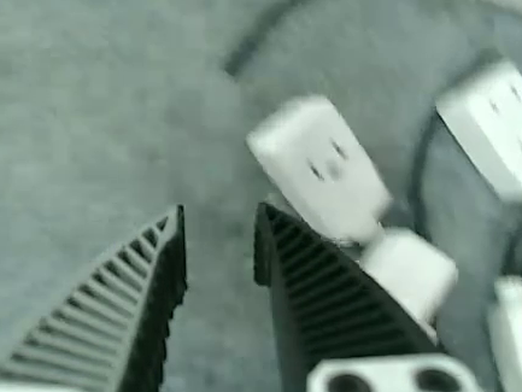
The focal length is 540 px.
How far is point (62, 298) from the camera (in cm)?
9.5
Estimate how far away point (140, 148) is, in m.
0.21
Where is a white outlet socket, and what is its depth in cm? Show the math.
Location: (304, 146)
Edges: (289, 201), (361, 147)
Apparent size = sqrt((361 - 289)^2 + (201 - 147)^2) = 90 px
Actual size: about 3.3 cm
Distance from the camera = focal length * actual size / apparent size = 540 * 3.3 / 90 = 19.8 cm
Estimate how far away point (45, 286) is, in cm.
19.1
